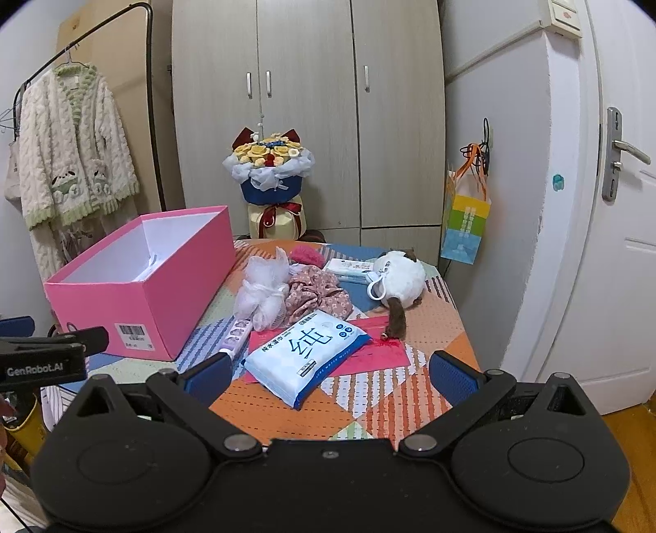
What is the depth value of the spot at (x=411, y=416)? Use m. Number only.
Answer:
0.256
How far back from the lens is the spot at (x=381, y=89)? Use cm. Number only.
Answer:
95.6
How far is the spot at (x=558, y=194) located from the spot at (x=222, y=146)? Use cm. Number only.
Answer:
109.6
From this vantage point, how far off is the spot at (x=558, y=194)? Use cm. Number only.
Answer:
49.9
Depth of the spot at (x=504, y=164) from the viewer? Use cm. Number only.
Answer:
67.1
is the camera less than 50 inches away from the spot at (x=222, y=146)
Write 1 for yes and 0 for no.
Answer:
1
